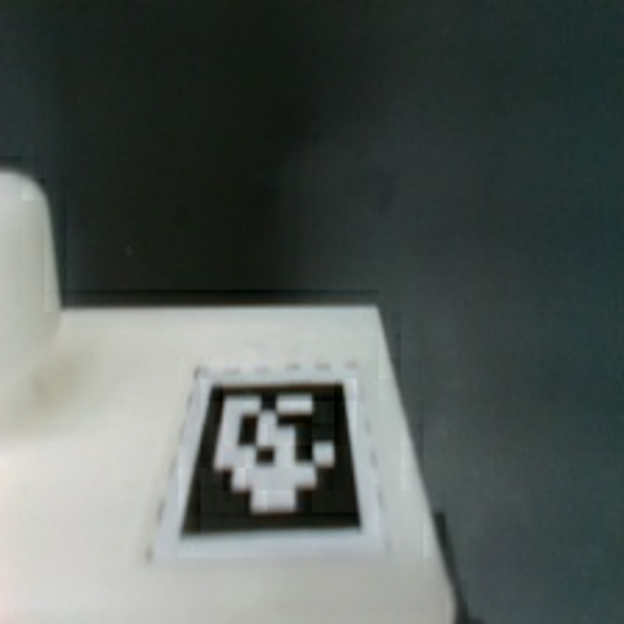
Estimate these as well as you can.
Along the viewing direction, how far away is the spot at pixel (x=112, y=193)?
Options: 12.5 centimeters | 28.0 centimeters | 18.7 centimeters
12.5 centimeters
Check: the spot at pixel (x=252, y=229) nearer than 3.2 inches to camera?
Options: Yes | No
No
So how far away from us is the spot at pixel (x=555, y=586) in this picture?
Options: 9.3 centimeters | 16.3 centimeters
16.3 centimeters
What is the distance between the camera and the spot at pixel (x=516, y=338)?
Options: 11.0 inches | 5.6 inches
5.6 inches
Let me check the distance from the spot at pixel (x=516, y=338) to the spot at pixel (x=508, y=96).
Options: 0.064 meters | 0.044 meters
0.044 meters
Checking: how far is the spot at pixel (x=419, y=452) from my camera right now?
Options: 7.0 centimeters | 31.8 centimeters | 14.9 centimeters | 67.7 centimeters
14.9 centimeters
